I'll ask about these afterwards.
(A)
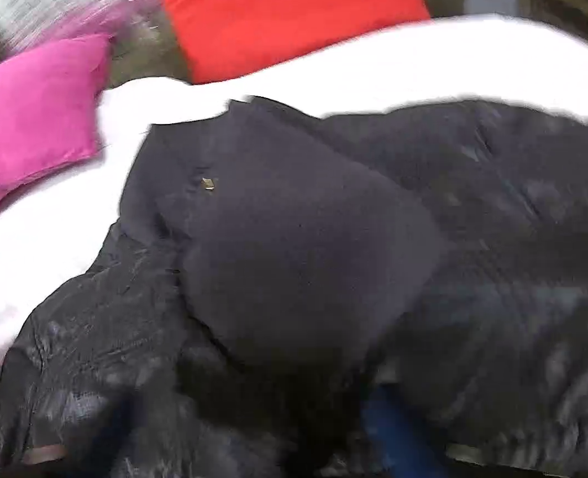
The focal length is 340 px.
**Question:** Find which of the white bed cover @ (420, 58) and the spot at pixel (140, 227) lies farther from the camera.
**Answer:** The white bed cover @ (420, 58).

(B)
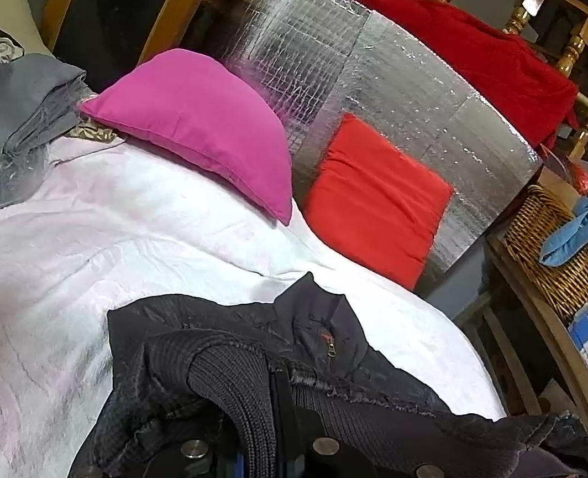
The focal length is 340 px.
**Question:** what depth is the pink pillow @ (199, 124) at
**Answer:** 49.5 centimetres.

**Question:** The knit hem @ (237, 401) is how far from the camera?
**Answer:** 9.3 centimetres.

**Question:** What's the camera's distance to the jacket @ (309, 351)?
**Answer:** 42.3 centimetres.

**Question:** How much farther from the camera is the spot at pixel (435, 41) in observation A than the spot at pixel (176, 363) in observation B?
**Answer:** 16.6 centimetres.

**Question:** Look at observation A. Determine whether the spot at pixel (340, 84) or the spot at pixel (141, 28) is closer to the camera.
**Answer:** The spot at pixel (340, 84).

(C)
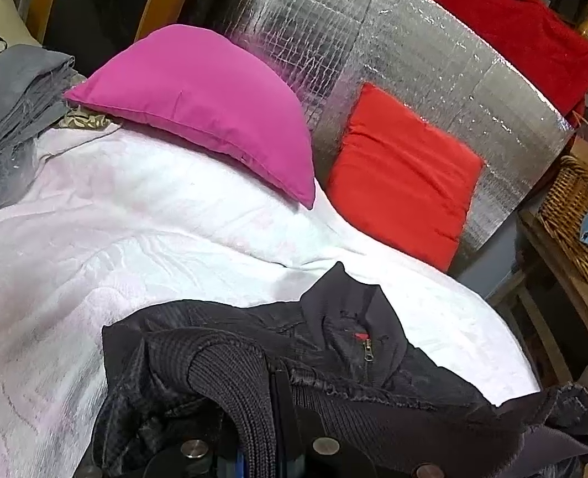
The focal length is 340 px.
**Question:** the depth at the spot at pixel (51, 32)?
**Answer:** 54.7 centimetres.

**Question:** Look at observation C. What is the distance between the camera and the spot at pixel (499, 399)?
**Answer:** 46.9 centimetres.

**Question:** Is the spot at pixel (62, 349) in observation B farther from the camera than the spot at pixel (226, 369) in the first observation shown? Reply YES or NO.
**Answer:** YES.

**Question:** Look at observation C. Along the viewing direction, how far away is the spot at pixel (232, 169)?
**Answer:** 49.2 centimetres.

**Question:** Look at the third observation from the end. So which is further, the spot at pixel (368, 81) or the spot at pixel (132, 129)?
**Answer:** The spot at pixel (132, 129).

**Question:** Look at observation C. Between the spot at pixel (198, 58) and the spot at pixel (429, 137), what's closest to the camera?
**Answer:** The spot at pixel (198, 58).

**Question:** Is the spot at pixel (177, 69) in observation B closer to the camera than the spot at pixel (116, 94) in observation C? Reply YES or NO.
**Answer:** NO.

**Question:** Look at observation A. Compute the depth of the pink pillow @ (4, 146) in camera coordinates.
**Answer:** 23.2 centimetres.

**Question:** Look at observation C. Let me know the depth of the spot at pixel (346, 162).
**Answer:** 75.1 centimetres.

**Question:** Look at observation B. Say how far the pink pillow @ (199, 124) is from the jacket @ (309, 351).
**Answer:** 37.3 centimetres.

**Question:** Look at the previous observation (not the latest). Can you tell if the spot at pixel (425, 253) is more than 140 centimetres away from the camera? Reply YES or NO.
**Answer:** NO.

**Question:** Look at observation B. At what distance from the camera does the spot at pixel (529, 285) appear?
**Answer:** 77.9 centimetres.

